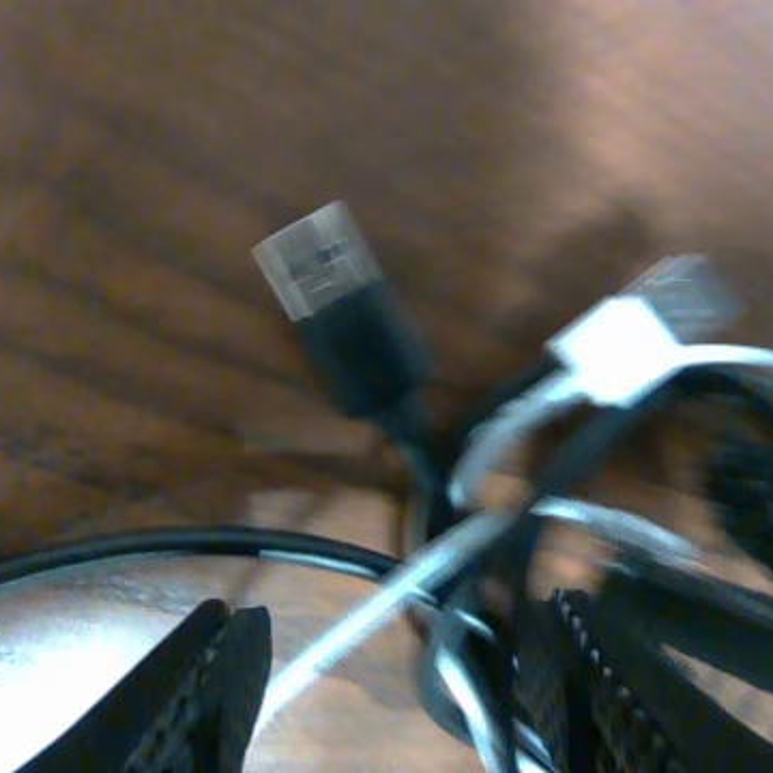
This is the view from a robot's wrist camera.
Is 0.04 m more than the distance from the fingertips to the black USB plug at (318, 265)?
nope
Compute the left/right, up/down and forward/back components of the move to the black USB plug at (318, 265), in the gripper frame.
0.010 m to the left / 0.041 m up / 0.035 m forward
